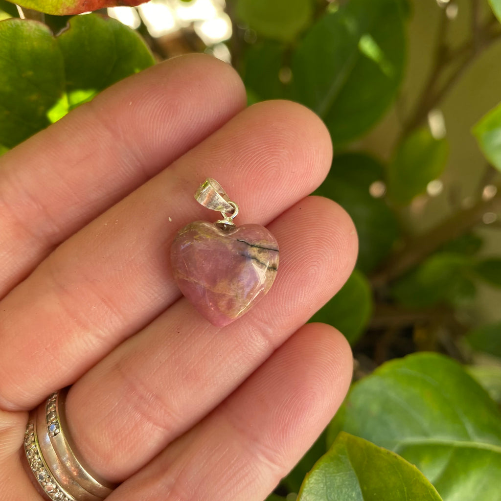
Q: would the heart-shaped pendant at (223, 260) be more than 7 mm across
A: yes
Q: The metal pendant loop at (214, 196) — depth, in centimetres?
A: about 12.0 cm
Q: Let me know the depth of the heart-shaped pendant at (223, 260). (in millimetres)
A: about 122 mm
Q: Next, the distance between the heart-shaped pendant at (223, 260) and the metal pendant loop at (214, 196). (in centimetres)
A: about 1.1 cm
